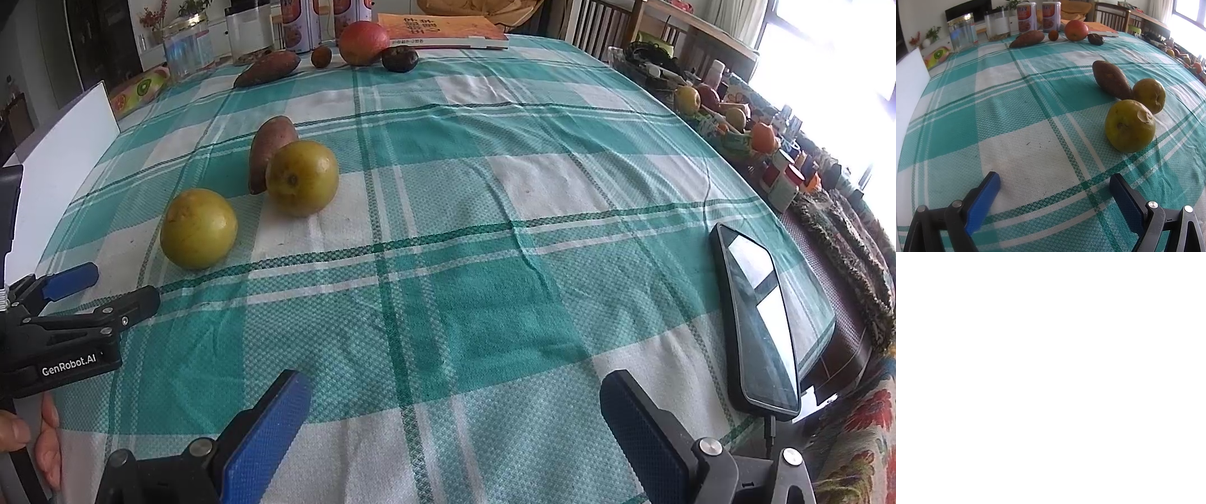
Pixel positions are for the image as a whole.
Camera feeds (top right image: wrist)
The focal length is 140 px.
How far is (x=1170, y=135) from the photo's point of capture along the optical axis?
0.460 ft

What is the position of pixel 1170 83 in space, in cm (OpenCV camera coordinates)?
(27.7, -10.5, 23.6)

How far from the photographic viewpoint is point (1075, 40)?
13.59 inches

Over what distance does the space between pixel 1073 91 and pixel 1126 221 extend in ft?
0.533

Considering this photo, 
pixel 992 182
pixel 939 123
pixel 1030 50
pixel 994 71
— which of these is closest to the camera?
pixel 992 182

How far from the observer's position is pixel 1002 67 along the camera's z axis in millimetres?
245

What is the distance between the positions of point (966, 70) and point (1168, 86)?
1.419 feet

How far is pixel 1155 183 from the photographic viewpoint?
0.334ft

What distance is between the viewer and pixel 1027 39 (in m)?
0.305

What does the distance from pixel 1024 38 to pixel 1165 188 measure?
386 millimetres

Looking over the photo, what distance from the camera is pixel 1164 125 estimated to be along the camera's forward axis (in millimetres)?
151

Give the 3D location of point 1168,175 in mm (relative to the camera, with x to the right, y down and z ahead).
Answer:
(122, 49, 106)

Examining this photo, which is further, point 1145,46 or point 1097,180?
point 1145,46

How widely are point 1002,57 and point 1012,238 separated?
1.047 ft

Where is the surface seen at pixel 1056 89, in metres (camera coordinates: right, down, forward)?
(0.007, -0.051, 0.193)

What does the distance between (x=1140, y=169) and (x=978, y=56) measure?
39.7 centimetres

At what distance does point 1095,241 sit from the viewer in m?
0.076

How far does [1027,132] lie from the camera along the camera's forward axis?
0.144 meters

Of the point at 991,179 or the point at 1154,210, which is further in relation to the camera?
the point at 991,179

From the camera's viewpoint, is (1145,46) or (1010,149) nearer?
(1010,149)

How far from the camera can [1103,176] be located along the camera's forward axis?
11.2 centimetres

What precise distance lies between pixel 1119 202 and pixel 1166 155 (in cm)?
9.2

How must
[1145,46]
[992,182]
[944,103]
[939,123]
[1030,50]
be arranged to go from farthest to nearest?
[1145,46]
[1030,50]
[944,103]
[939,123]
[992,182]
